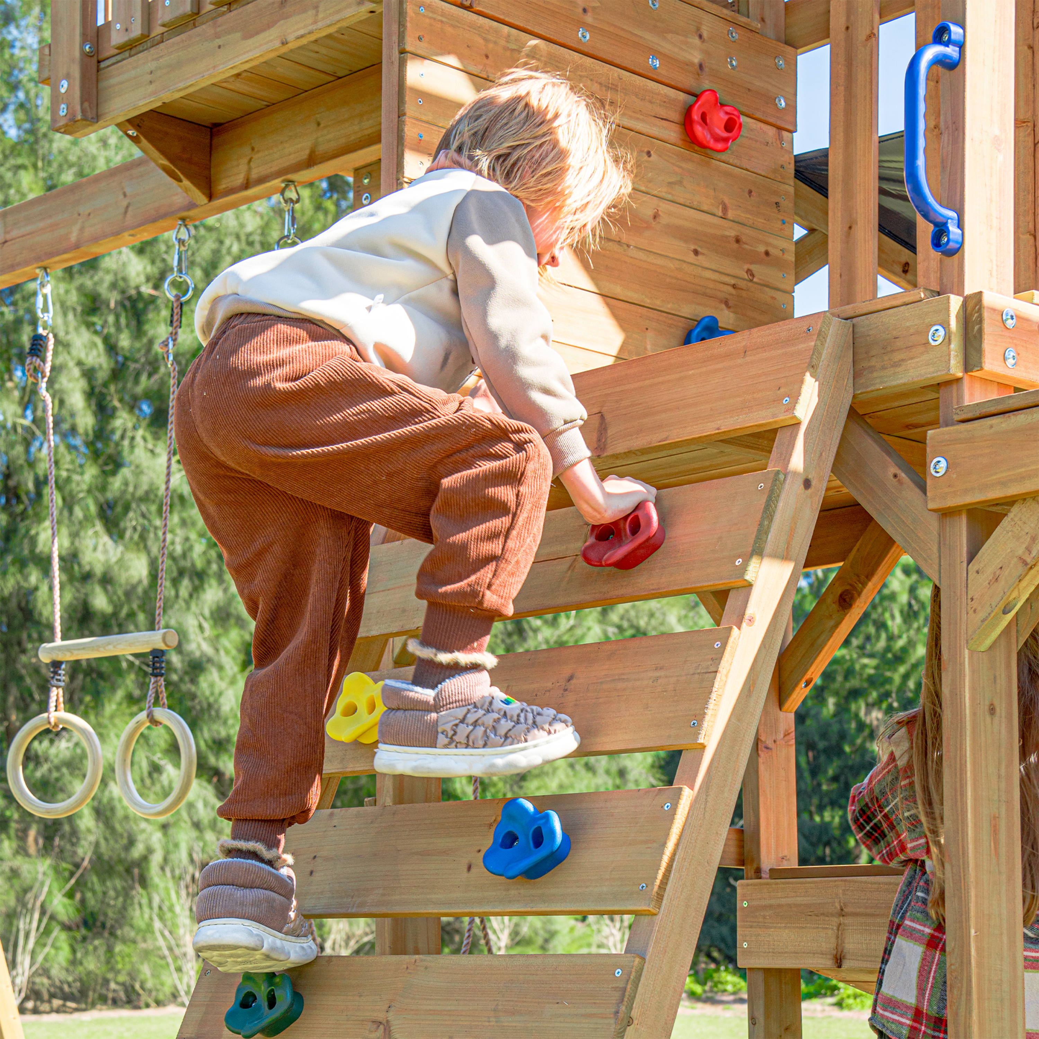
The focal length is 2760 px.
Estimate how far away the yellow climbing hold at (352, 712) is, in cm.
584.0
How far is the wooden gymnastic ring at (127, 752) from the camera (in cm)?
692.6
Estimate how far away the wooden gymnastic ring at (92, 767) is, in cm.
770.3
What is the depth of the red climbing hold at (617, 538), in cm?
534.8
